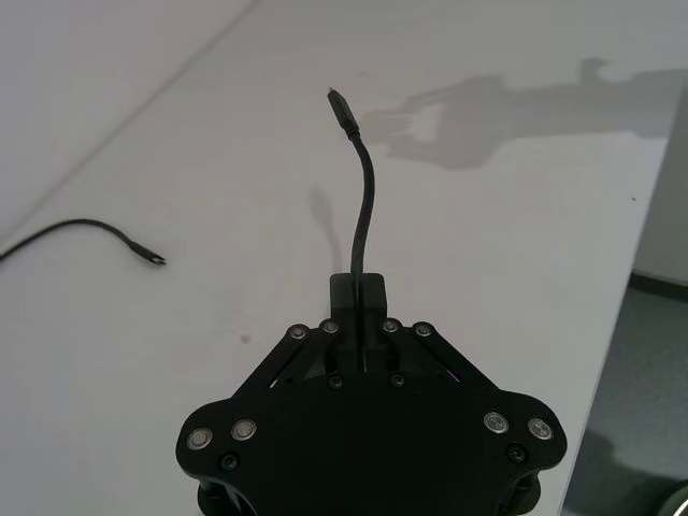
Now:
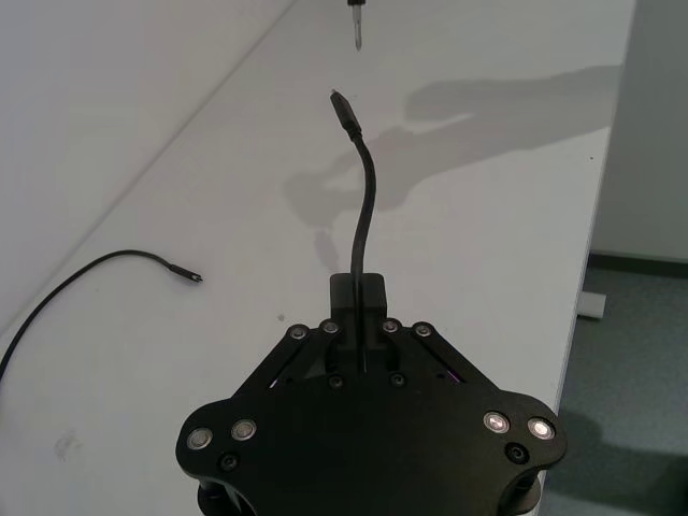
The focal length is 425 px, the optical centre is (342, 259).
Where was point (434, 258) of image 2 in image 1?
[442, 283]
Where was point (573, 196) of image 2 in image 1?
[617, 229]
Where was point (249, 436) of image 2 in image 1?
on the gripper
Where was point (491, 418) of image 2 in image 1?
on the gripper
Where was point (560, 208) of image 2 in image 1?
[600, 242]
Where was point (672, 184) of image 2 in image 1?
out of view
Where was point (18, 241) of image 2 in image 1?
out of view
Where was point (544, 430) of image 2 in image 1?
on the gripper
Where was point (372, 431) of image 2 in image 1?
on the gripper
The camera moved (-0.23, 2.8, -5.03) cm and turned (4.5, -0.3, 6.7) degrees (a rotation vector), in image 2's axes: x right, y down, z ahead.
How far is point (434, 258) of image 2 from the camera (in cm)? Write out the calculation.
Same point in image 1: (442, 283)
Lens distortion: small
Corrected for the turn = (442, 283) rotated by (-4.5, 0.3, -6.7) degrees = (449, 305)
Parallax in y = 305 - 258 = 47 px
Pixels from centre = 305 - 259 = 46 px
Depth = (focal length * move down - pixels from centre * move ahead) / parallax = (425 * 2.8 - 46 * (-5.03)) / 47 = (1190 - (-231.38)) / 47 = 1421.38 / 47 = 30.2 cm
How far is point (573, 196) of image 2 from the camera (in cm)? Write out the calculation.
Same point in image 1: (617, 229)
Lens distortion: small
Corrected for the turn = (617, 229) rotated by (-4.5, 0.3, -6.7) degrees = (615, 230)
Parallax in x = 615 - 573 = 42 px
Pixels from centre = 615 - 342 = 273 px
Depth = (focal length * move right - pixels from centre * move ahead) / parallax = (425 * (-0.23) - 273 * (-5.03)) / 42 = (-97.75 - (-1373.19)) / 42 = 1275.44 / 42 = 30.4 cm
